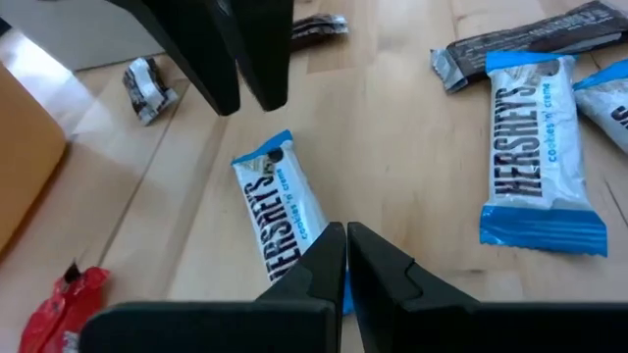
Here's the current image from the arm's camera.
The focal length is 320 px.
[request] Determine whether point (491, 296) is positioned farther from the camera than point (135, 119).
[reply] No
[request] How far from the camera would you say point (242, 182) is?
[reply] 5.7 inches
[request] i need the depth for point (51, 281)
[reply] 5.9 inches
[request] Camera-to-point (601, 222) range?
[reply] 3.7 inches
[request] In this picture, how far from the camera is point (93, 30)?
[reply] 9.7 inches
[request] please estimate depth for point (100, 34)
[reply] 9.8 inches
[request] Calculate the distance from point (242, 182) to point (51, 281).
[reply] 4.1 inches
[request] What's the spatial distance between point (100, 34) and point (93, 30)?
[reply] 0.2 inches
